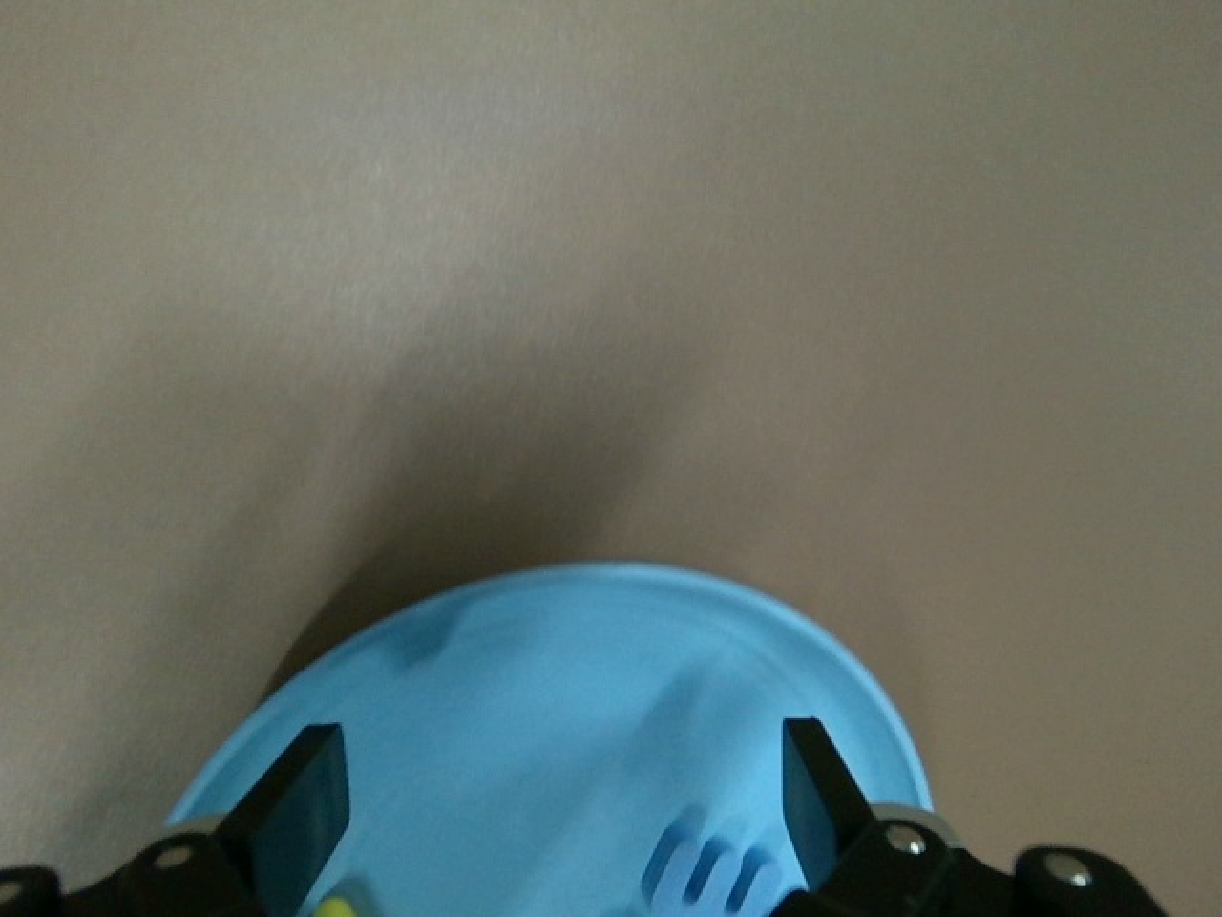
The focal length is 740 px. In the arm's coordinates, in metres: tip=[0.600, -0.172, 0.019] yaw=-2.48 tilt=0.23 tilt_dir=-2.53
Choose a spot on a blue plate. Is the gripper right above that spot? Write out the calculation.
Blue plate: at (575, 669)
Going straight down, the gripper lands at: (550, 687)
Error right in the image ~ 0.007 m
Error up in the image ~ 0.004 m
Image right, in the arm's axes = (cos(yaw), sin(yaw)) = (cos(-2.48), sin(-2.48)) = (-0.789, -0.614)
Image up, in the arm's axes = (-sin(yaw), cos(yaw)) = (0.614, -0.789)
Move = error right * image right + error up * image up = 0.007 * (-0.789, -0.614) + 0.004 * (0.614, -0.789) = (-0.003, -0.007) m
Goal = tip + move = (0.600, -0.172) + (-0.003, -0.007) = (0.597, -0.179) m
Length of the move = sqrt((-0.003)**2 + (-0.007)**2) = 0.008 m
Lined up (within 0.02 m)? 0.008 < 0.02, so yes
